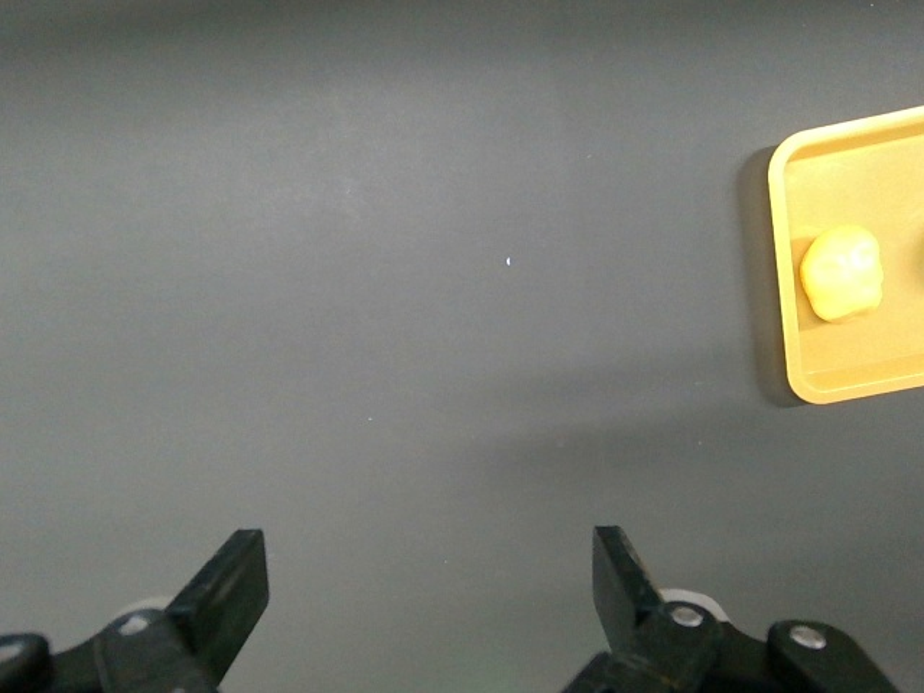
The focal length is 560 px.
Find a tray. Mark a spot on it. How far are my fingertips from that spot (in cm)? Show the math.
Where the fingertips would meet: pixel (431, 564), depth ≈ 16.4 cm
Tray: pixel (855, 172), depth ≈ 53.0 cm
Ahead = object depth − fingertip depth = 53.0 − 16.4 = 36.6 cm
Right of the fingertips ≈ 38.2 cm
Down from the fingertips ≈ -23.5 cm
Distance = √(ahead² + right² + down²) = √(36.6² + 38.2² + (-23.5)²) = 57.9 cm
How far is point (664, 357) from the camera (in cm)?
56.1
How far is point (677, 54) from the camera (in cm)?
51.9
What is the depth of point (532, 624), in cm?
60.4
